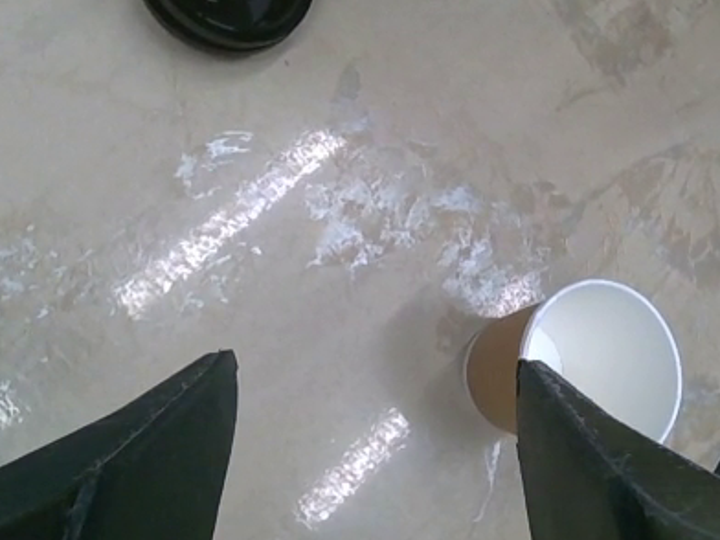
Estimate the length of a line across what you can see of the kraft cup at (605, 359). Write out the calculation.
Real size ≈ 11.3 cm
Opposite edges: (467, 350), (680, 364)
Apparent size = √((680 − 467)² + (364 − 350)²) = 213 px
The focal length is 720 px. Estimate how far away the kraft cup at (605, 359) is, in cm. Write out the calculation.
Depth = focal length × real size ÷ apparent size = 720 × 11.3 ÷ 213 = 38.2 cm
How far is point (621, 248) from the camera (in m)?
0.46
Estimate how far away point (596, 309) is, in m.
0.36
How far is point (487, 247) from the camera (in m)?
0.42
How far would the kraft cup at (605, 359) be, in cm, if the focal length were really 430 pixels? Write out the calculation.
Depth = focal length × real size ÷ apparent size = 430 × 11.3 ÷ 213 = 22.8 cm
